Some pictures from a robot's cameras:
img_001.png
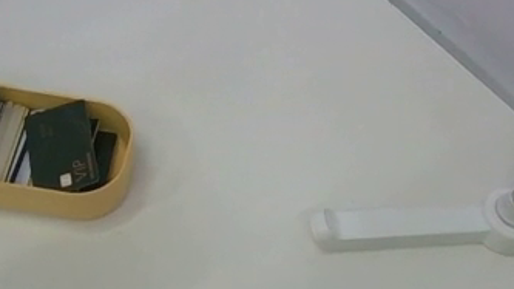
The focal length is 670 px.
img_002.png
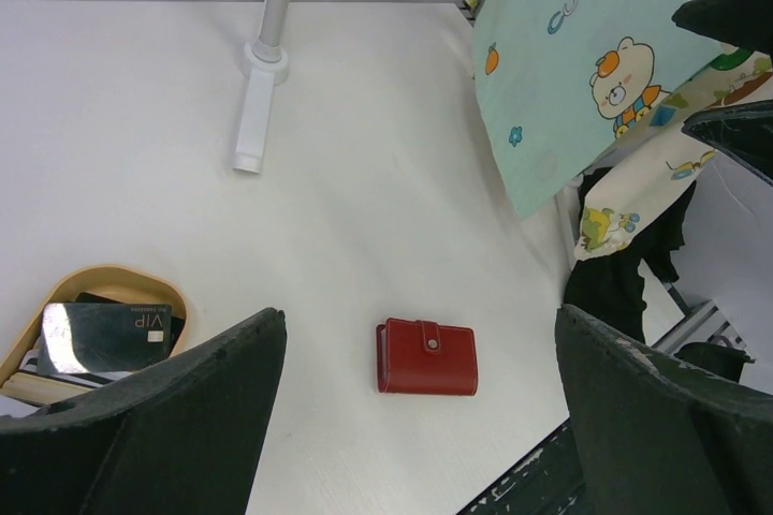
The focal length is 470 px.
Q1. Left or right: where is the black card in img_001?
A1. Left.

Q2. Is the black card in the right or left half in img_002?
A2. Left.

